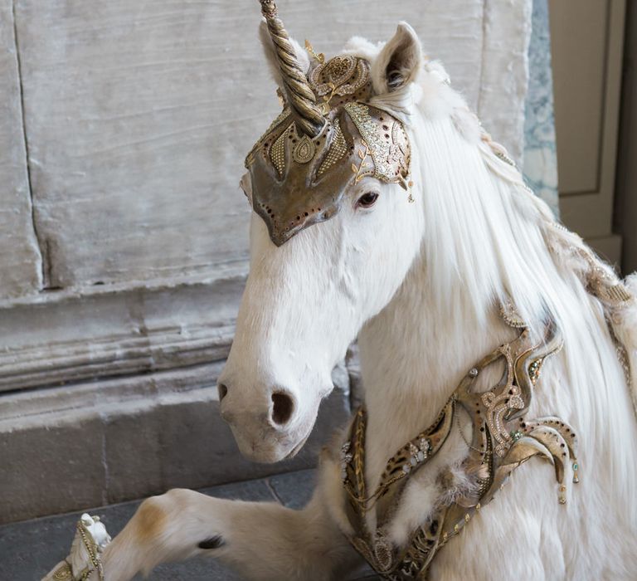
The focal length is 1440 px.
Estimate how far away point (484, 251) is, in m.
2.33
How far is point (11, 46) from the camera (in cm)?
310.5
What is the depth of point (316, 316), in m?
2.16
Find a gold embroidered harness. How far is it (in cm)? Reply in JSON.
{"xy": [480, 462], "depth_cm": 229.7}
